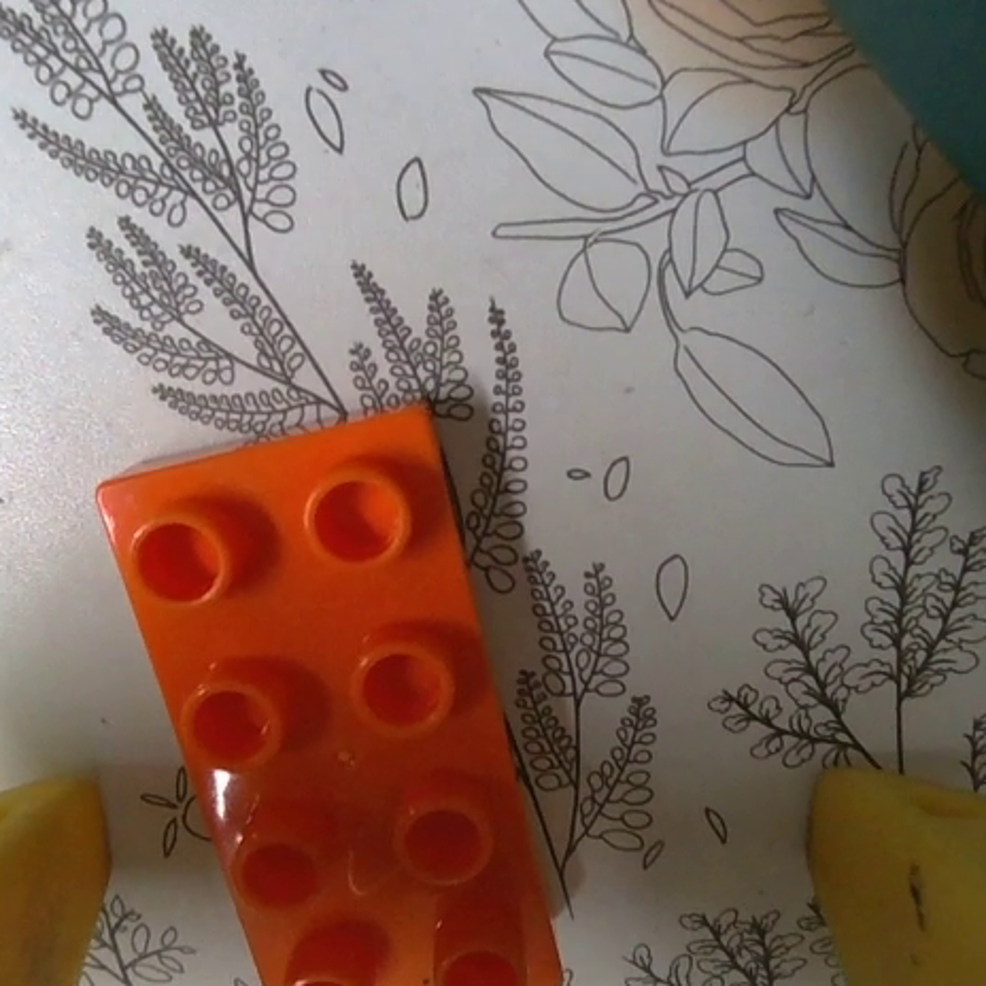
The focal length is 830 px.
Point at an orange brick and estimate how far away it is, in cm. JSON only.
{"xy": [324, 710], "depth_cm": 7.9}
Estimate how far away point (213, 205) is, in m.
0.079
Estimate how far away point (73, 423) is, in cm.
8.3
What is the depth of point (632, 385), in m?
0.082
